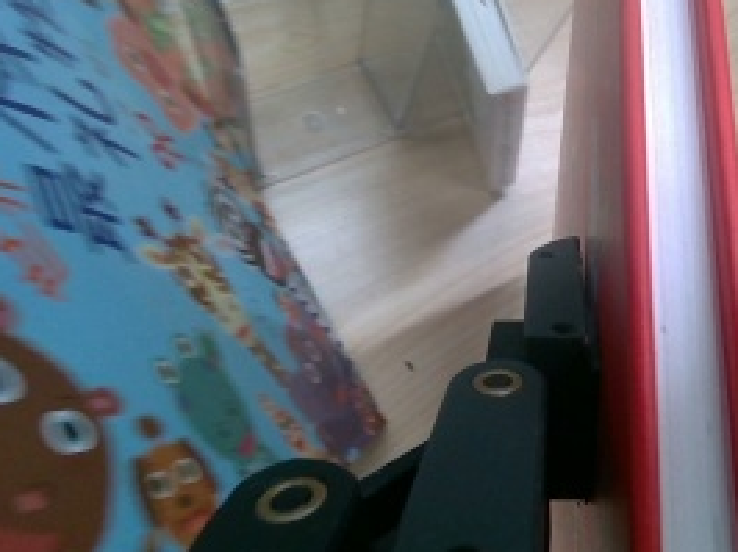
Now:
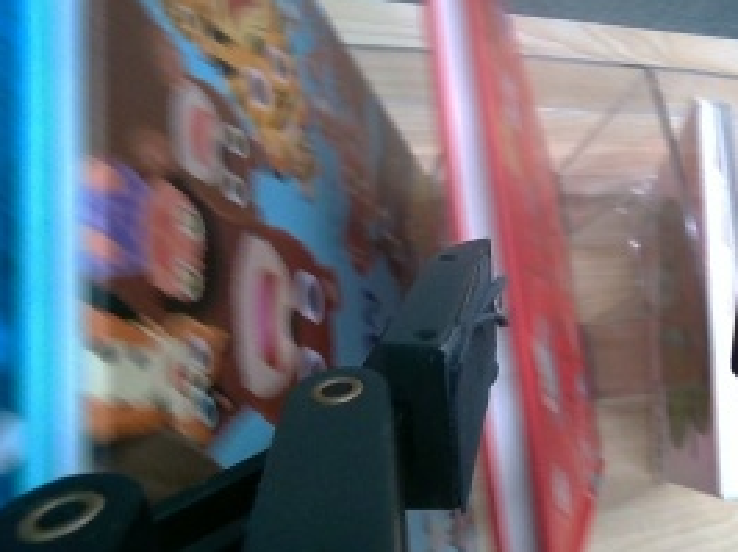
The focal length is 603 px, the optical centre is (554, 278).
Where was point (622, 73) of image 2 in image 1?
out of view
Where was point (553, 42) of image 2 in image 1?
out of view
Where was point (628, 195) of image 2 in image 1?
out of view
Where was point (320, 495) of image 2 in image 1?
on the gripper
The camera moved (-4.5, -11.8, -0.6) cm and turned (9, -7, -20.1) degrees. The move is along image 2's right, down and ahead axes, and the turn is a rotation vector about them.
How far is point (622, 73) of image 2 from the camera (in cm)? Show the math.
Match in image 1: out of view, so can't triangulate
Estimated depth ≈ 27.4 cm
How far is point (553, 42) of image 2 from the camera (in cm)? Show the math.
Match in image 1: out of view, so can't triangulate
Estimated depth ≈ 41.9 cm
